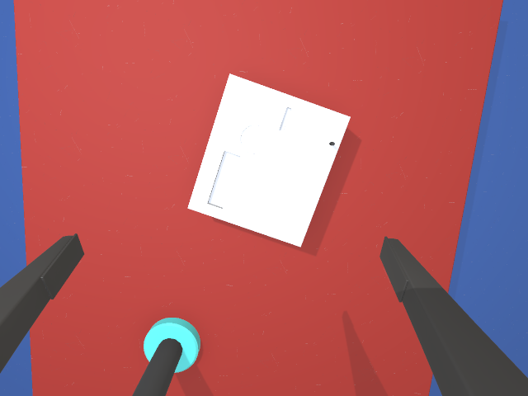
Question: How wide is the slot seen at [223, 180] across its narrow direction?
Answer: 2 centimetres

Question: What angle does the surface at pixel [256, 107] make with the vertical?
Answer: 90°

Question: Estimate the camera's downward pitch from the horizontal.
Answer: 80°

